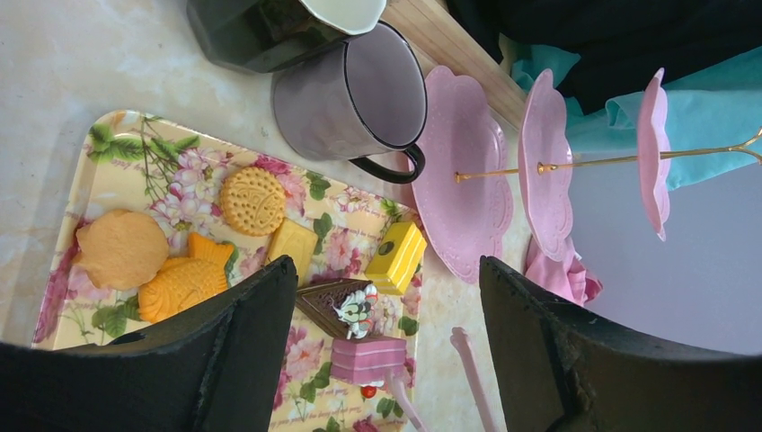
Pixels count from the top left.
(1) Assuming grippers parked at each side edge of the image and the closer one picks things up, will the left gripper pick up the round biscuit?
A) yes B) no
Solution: A
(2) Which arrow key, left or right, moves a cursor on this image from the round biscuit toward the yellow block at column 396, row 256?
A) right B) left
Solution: A
